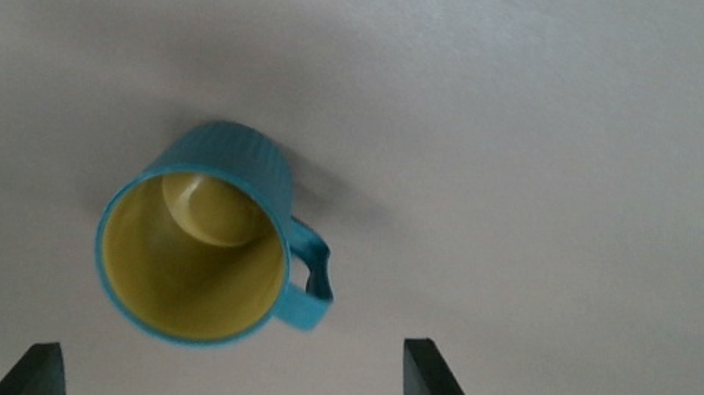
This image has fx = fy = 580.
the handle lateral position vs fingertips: right 26 mm
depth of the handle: 265 mm
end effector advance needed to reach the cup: 166 mm
